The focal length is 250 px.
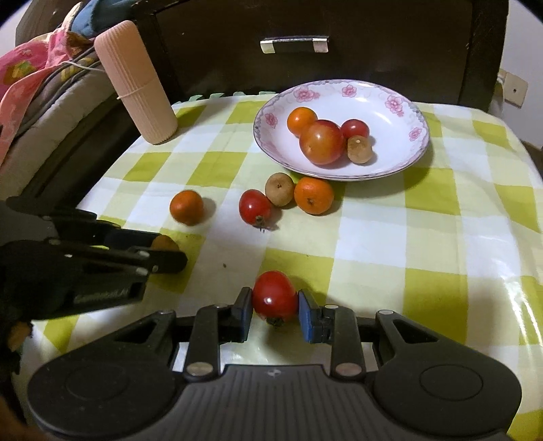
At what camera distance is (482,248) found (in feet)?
0.53

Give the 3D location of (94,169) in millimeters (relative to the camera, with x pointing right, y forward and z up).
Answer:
(-294, 328, 110)

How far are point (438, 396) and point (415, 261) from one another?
0.513 ft

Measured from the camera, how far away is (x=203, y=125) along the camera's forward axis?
0.33 m

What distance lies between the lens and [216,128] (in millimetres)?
321

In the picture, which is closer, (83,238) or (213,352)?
(213,352)

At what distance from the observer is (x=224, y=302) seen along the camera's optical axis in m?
0.19

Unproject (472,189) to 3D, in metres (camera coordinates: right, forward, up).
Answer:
(0.197, 0.191, 0.047)

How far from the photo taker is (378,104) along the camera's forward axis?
26.3 centimetres

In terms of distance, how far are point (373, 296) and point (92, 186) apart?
0.41 meters

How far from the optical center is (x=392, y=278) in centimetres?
17.5

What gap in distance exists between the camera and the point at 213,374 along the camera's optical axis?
5.6 cm

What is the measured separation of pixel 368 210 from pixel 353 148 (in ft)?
0.20

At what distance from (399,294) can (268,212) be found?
0.12 metres

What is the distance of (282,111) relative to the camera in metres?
0.28

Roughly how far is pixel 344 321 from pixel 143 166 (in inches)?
12.88

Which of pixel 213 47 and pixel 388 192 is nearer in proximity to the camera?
pixel 388 192

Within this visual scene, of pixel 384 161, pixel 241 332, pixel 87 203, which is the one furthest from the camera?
pixel 87 203

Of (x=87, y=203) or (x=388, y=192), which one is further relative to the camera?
(x=87, y=203)

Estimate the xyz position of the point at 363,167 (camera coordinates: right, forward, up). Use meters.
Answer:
(0.087, 0.228, 0.067)

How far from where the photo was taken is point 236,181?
25.8cm

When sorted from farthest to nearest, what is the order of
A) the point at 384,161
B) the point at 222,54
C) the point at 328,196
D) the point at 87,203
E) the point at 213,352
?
the point at 222,54 → the point at 87,203 → the point at 384,161 → the point at 328,196 → the point at 213,352

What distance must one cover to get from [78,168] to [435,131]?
0.50 metres
